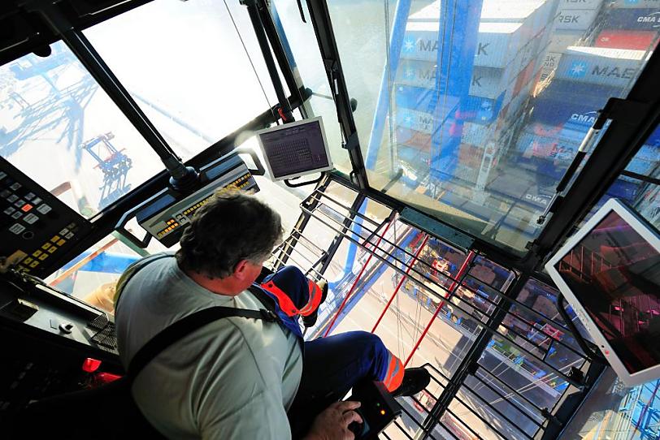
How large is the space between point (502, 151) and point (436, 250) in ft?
2.97

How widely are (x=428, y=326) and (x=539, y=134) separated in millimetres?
1149

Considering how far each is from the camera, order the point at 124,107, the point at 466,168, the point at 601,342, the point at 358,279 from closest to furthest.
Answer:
the point at 601,342 < the point at 124,107 < the point at 466,168 < the point at 358,279

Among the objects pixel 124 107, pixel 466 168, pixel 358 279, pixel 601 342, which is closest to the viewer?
pixel 601 342

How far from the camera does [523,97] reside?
54.0 inches

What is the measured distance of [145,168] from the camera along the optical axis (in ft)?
6.33

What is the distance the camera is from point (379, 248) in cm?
203

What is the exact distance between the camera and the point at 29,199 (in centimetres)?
145

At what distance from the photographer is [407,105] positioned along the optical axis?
1868 millimetres

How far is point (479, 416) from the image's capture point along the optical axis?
1558mm

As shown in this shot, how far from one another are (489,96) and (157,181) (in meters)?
1.90

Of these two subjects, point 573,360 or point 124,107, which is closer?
point 124,107

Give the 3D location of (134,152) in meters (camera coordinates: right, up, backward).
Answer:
(-1.13, 0.39, -1.84)

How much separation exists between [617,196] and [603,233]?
392mm

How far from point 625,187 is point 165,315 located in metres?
1.71

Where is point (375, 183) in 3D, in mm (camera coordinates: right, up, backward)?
(349, 280, -2467)

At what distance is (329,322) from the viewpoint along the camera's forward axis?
2.54m

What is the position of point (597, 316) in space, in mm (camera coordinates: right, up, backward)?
(940, -339, -1121)

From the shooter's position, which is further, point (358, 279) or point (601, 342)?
point (358, 279)

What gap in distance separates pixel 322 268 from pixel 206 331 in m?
1.70

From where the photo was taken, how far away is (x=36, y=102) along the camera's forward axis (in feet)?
4.88

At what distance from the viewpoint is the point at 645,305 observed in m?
0.95

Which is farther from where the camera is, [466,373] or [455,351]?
[455,351]
